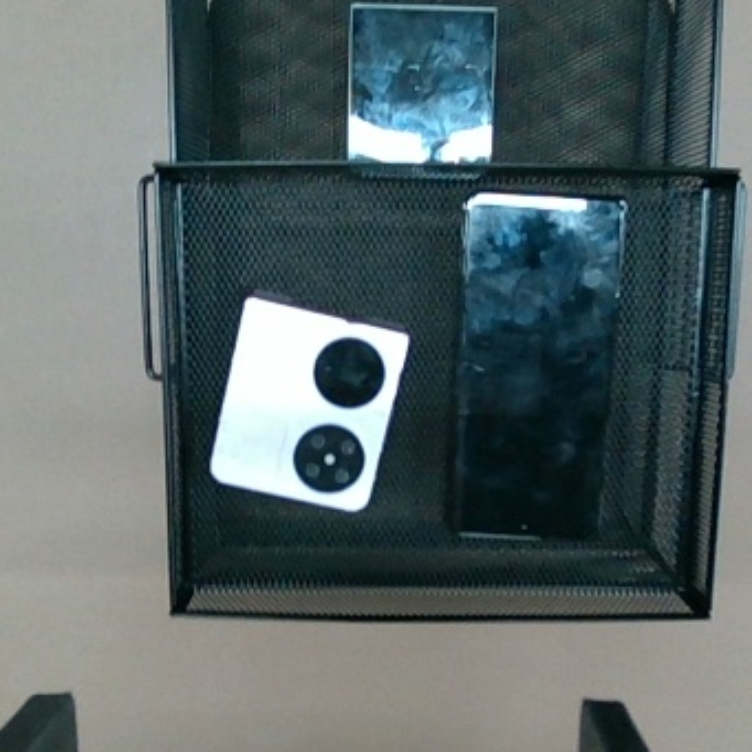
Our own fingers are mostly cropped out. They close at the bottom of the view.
- Report fingertip-to-small dark phone at [422, 84] range. I need it in inches.
- ~13.7 in
- Quick one: lateral offset from the jaws to the lilac phone at [312, 404]? I need it in inches.
- 0.9 in left
- Tell me whether the long black phone at [536, 367] is left or right of the end effector.
- right
- What forward distance along the tool axis separates the fingertips from the long black phone at [536, 367]? I need it in inches.
- ~8.9 in
